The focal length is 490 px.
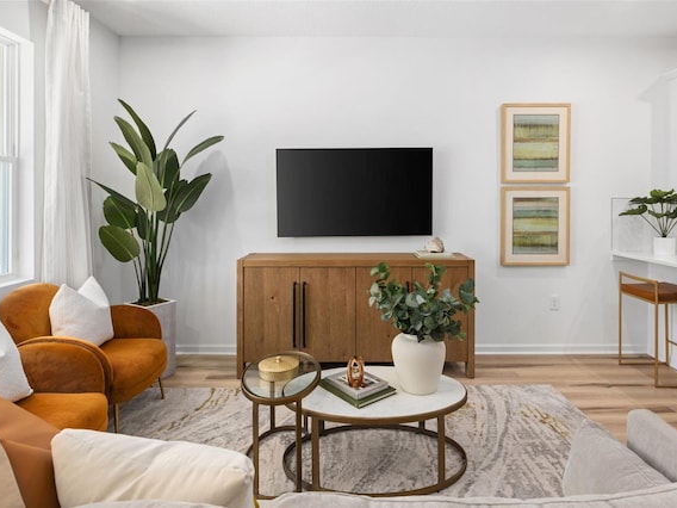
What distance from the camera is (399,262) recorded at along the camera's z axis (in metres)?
3.60

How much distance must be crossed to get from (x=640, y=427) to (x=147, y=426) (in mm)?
2497

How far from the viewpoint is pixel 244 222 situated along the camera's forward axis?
163 inches

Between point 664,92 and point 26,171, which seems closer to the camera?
point 26,171

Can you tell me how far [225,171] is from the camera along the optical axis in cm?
412

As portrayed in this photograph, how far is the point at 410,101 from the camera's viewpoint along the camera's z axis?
4.07m

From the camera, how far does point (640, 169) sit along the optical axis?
4060 millimetres

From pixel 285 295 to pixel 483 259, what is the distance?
67.7 inches

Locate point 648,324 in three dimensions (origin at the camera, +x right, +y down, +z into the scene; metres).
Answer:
(2.66, 0.61, 4.09)

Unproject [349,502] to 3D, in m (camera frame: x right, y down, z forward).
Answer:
(0.02, 0.35, 0.69)

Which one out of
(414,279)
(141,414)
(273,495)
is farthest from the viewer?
(414,279)

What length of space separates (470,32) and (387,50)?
68 cm

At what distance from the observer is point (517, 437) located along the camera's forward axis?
2.59 m

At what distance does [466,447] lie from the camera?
2.48m

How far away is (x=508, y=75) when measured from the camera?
405 cm

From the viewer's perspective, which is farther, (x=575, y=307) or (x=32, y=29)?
(x=575, y=307)

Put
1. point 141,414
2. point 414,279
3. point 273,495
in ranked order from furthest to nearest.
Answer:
point 414,279
point 141,414
point 273,495

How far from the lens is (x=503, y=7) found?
3.45 meters

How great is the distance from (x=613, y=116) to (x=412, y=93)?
1709 mm

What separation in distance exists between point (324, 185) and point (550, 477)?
8.67 feet

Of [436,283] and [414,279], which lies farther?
[414,279]

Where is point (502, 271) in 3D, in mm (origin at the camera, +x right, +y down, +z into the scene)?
(1402, 148, 4112)

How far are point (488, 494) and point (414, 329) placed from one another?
76 cm
